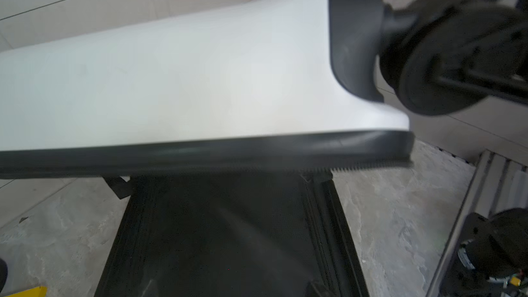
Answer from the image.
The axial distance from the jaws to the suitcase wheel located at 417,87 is 8.1 centimeters.
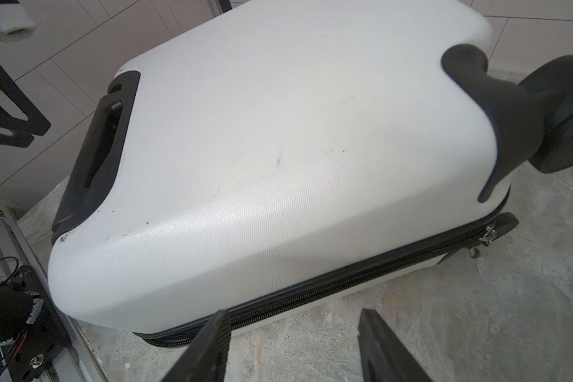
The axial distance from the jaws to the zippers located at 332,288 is 7.0 centimeters.
